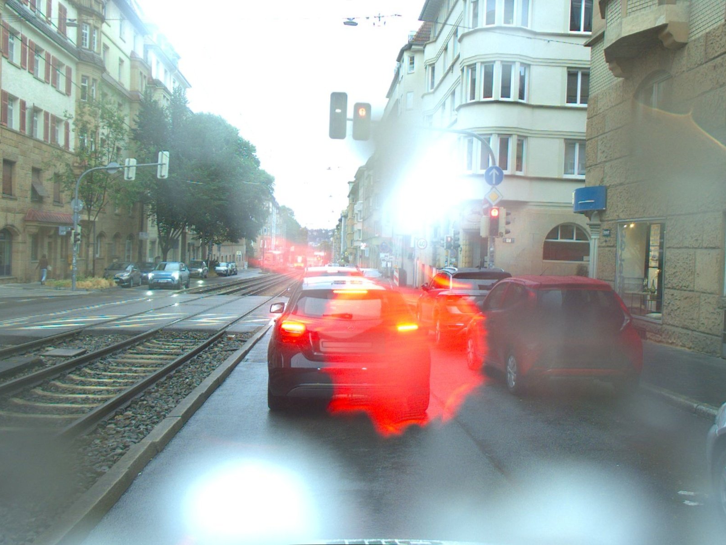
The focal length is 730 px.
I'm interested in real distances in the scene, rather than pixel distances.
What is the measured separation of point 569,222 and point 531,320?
88.8 ft

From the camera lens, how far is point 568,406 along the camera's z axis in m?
8.99

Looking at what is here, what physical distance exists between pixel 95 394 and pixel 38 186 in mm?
35177

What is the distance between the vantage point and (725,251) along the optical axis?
12927mm

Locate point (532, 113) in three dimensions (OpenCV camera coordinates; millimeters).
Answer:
(7930, -7101, 34475)

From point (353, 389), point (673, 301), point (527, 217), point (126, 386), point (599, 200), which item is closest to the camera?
point (353, 389)

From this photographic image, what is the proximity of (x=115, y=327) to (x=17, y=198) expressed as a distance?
24.9 metres

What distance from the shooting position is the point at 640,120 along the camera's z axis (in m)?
16.8

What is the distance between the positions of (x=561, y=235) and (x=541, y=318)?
1061 inches

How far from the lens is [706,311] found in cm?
1344

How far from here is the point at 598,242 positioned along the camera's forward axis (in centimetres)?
1863

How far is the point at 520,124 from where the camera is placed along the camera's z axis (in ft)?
112

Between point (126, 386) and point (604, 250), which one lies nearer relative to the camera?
point (126, 386)

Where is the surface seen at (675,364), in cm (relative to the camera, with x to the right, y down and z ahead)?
(493, 138, 1170)

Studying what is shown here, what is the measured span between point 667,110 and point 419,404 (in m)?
12.1

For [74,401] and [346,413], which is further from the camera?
[74,401]

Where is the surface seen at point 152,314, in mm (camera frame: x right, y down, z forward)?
(-6068, 1152, 21000)

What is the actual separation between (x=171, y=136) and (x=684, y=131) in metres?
48.8

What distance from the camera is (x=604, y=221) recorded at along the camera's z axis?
18408 mm

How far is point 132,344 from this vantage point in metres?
14.2

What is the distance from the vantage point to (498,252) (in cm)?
3459

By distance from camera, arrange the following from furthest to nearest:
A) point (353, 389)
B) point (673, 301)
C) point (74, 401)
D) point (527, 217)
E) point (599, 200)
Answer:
point (527, 217)
point (599, 200)
point (673, 301)
point (74, 401)
point (353, 389)

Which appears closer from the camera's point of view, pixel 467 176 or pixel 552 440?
pixel 552 440
